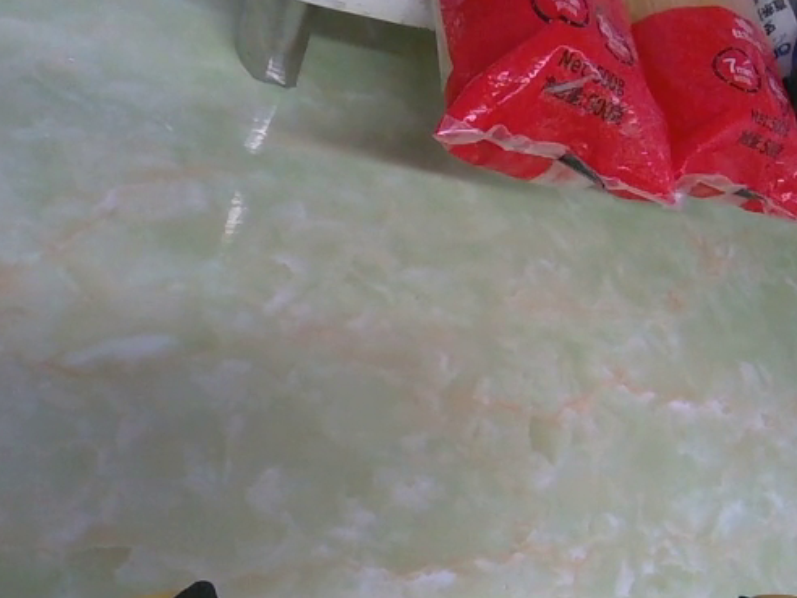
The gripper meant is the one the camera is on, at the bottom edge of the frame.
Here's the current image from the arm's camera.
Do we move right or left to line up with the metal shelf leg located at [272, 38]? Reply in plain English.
With respect to the fingers, the metal shelf leg located at [272, 38] is located on the left.

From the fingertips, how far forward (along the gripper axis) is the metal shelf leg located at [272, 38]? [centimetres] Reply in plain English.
The metal shelf leg located at [272, 38] lies ahead of the gripper tips, along the gripper axis, by 20.1 cm.

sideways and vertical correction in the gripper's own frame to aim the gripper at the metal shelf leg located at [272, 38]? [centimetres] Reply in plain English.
The alignment correction needed for the metal shelf leg located at [272, 38] in the tool frame is 7.8 cm to the left and 7.1 cm up.

